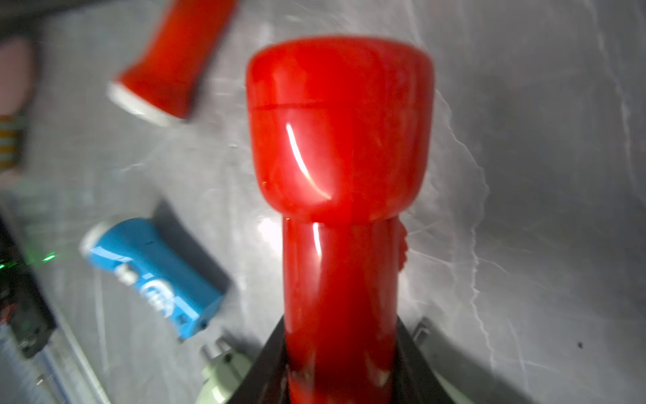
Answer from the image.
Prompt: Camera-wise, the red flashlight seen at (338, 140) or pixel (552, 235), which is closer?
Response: The red flashlight seen at (338, 140)

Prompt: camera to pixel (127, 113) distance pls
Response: 23.6 cm

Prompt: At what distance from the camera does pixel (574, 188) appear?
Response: 13.0 cm

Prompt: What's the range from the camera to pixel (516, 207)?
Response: 13.9 cm

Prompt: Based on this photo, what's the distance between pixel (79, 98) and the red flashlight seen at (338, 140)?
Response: 36.8 cm

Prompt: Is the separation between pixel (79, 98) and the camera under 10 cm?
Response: No

